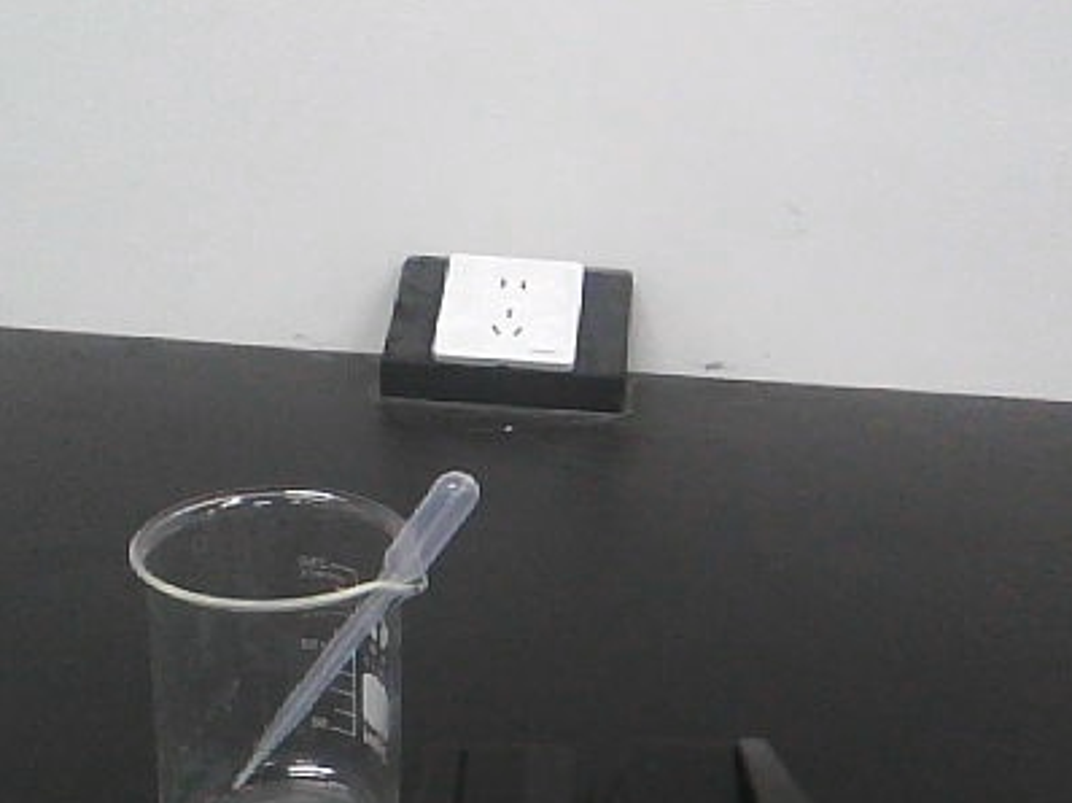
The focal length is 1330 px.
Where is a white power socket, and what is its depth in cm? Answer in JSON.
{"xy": [510, 308], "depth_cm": 81.3}
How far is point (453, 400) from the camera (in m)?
0.79
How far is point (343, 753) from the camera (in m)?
0.38
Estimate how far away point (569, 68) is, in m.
0.81
